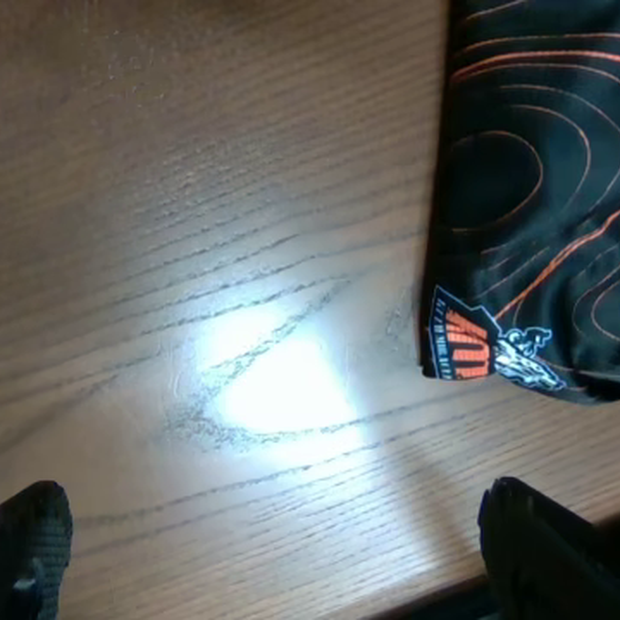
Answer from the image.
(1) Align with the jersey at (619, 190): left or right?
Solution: Right!
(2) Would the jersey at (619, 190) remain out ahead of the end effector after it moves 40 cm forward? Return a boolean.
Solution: False
